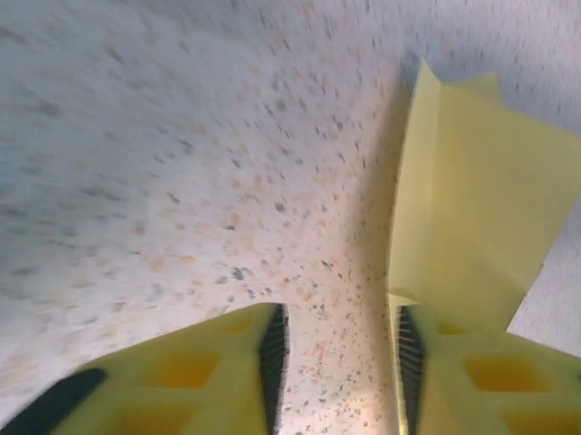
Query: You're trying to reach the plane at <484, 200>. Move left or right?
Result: Going by the photo, right.
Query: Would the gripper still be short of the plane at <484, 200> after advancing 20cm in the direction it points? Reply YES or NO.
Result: NO
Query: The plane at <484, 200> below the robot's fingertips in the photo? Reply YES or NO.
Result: NO.
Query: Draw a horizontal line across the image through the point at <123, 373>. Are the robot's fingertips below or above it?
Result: In the image, the robot's fingertips are above the point at <123, 373>.
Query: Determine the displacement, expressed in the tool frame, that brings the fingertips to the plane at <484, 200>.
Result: It's 6.6cm to the right, 3.6cm down and 10.9cm forward.
